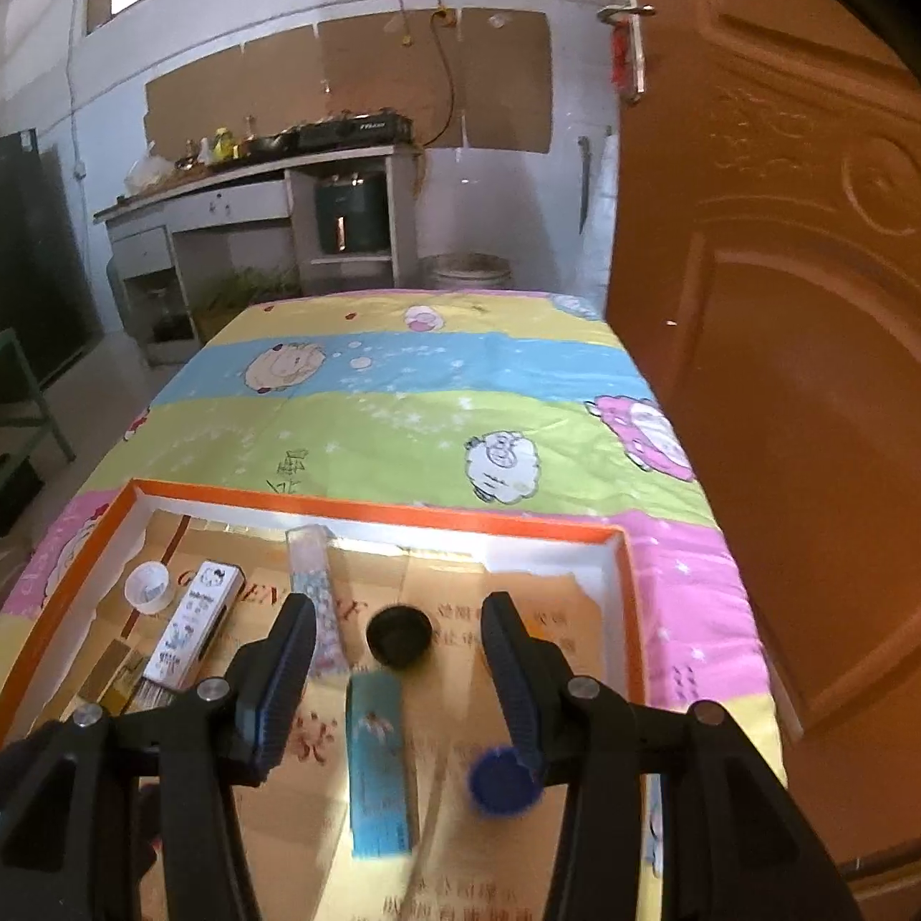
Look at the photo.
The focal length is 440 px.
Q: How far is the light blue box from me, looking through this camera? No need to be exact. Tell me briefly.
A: Approximately 15 cm.
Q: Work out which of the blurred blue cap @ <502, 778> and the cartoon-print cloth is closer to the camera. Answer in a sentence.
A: The blurred blue cap sits closer.
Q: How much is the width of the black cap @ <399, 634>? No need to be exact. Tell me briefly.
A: Approximately 3 cm.
